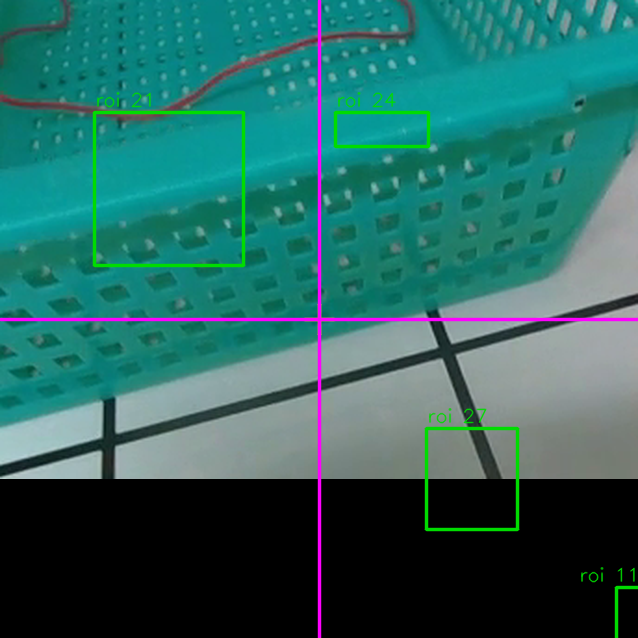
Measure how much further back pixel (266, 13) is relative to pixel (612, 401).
Pixel (266, 13) is farther by 17.5 cm.
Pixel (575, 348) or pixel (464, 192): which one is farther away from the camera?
The more distant is pixel (575, 348).
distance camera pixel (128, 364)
Around 20.9 cm.
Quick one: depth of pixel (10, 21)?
Approximately 37.9 cm.
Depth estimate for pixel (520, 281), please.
About 22.2 cm from the camera.
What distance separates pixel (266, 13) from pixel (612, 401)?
My estimate is 25.7 cm.
